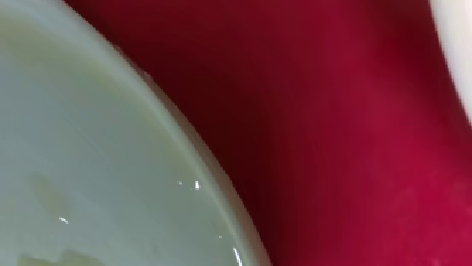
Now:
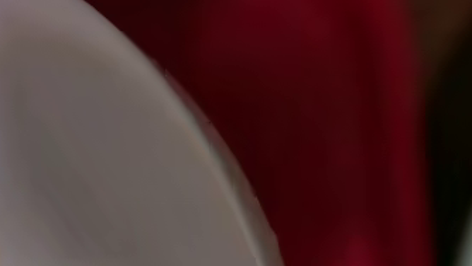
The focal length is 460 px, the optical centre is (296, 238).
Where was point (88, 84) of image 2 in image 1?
out of view
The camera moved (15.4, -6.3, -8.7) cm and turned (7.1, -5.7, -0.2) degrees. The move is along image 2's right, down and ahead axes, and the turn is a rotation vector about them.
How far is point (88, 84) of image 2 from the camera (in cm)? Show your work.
In image 1: out of view, so can't triangulate
Estimated depth ≈ 10.9 cm
